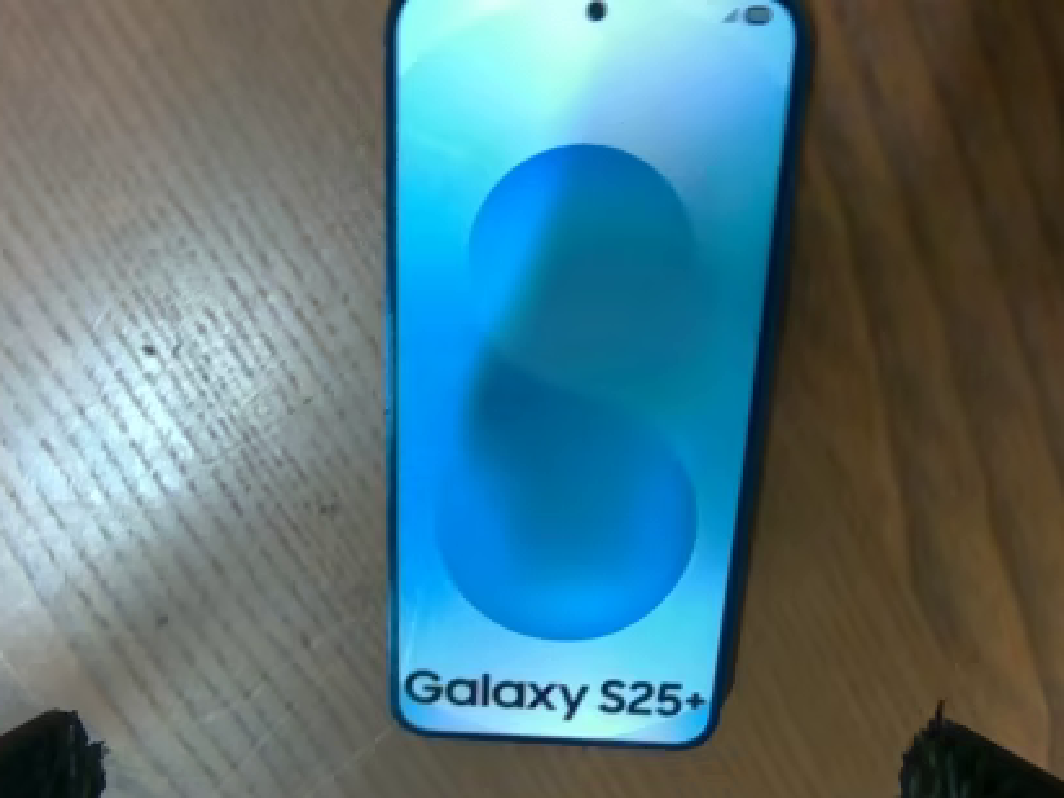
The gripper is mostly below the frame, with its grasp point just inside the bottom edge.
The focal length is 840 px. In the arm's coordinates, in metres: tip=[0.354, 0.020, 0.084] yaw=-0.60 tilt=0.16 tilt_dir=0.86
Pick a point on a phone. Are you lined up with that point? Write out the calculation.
Phone: at (594, 117)
Spot straight below the gripper: (495, 503)
Error right in the image ≈ 0.018 m
Error up in the image ≈ 0.076 m
Image right, in the arm's axes = (cos(yaw), sin(yaw)) = (cos(-0.60), sin(-0.60)) = (0.825, -0.565)
Image up, in the arm's axes = (-sin(yaw), cos(yaw)) = (0.565, 0.825)
Move = error right * image right + error up * image up = 0.018 * (0.825, -0.565) + 0.076 * (0.565, 0.825) = (0.058, 0.053) m
Goal = tip + move = (0.354, 0.020) + (0.058, 0.053) = (0.412, 0.073) m
Distance to move = sqrt(0.058^2 + 0.053^2) = 0.079 m
Lined up (within 0.02 m)? 0.079 >= 0.02, so no
